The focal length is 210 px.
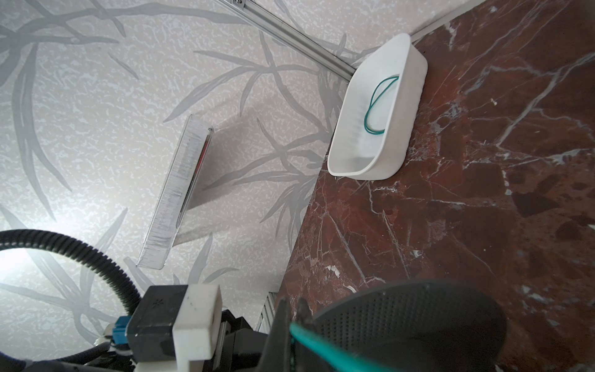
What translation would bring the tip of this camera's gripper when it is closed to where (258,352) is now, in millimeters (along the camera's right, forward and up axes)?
(-24, 73, -73)

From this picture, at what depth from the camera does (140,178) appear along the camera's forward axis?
0.560 m

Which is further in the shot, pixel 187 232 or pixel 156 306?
pixel 187 232

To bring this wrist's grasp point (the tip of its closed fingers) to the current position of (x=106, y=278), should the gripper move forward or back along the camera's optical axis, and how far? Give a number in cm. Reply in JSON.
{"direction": "forward", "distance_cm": 3.6}

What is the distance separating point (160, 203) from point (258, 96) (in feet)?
1.277

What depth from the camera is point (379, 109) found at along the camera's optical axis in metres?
0.453

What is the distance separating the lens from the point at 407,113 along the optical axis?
34.3 cm

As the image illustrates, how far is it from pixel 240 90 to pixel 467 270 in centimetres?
60.6

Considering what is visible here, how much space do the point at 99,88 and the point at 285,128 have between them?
47.1 cm

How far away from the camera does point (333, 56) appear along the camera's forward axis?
0.627 meters

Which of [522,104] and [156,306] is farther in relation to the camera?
[522,104]

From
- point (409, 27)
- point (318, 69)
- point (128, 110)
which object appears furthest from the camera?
point (318, 69)

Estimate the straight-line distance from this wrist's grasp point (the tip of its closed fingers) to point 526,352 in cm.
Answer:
23.7

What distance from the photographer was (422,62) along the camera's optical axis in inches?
13.94

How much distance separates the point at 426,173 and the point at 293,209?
0.446 metres

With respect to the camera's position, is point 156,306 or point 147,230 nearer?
point 156,306

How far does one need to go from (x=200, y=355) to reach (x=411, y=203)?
0.320 metres

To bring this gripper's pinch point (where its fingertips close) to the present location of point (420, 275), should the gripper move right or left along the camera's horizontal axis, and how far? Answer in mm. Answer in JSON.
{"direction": "right", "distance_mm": 176}

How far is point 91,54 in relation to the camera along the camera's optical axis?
490 millimetres

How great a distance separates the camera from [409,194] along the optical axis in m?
0.330

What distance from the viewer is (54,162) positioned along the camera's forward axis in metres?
0.501

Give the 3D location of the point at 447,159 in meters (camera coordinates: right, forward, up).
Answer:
(0.219, 0.291, 0.037)

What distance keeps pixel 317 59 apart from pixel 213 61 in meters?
0.298

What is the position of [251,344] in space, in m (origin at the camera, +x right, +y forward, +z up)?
(-0.032, 0.173, -0.121)

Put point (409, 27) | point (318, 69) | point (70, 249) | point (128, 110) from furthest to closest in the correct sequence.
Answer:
1. point (318, 69)
2. point (128, 110)
3. point (409, 27)
4. point (70, 249)

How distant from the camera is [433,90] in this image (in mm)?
345

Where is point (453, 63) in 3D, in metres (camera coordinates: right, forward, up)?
(0.256, 0.326, 0.182)
